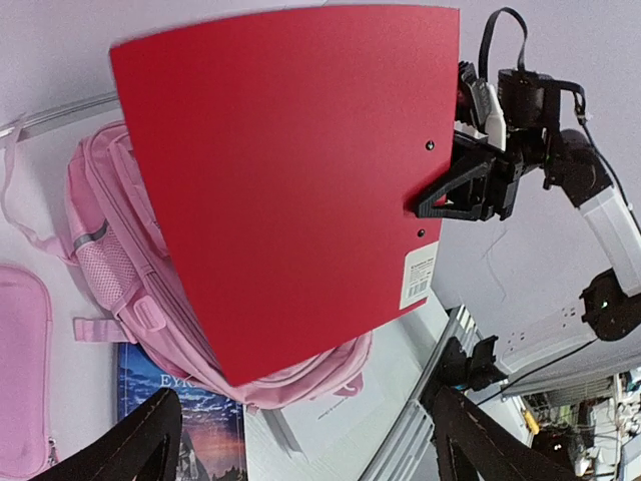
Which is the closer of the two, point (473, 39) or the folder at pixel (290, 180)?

It looks like the folder at pixel (290, 180) is nearer.

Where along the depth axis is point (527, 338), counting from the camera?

Roughly 49.1 cm from the viewpoint.

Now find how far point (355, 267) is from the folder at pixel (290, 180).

10.4 cm

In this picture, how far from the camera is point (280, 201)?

Depth: 22.9 cm.

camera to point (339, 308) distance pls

It's about 30.8 cm away.

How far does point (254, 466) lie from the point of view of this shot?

Roughly 37.3 cm.

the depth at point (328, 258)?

It's roughly 27.2 cm from the lens.

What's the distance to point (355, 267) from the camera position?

About 28.9 cm.

